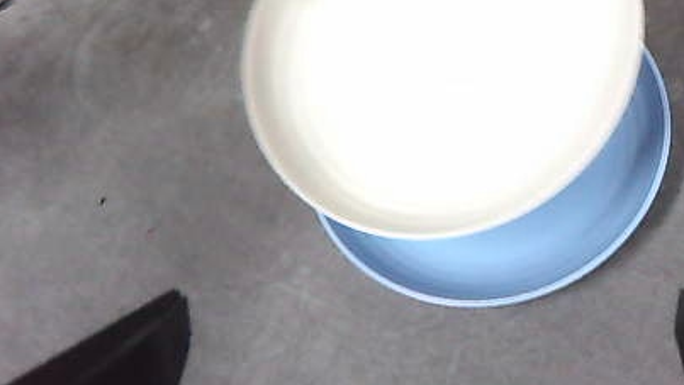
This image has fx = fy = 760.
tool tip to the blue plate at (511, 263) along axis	24cm
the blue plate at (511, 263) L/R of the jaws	Right
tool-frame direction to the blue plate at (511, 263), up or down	Down
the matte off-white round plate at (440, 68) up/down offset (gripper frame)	Down: 4cm
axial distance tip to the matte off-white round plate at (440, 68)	26cm
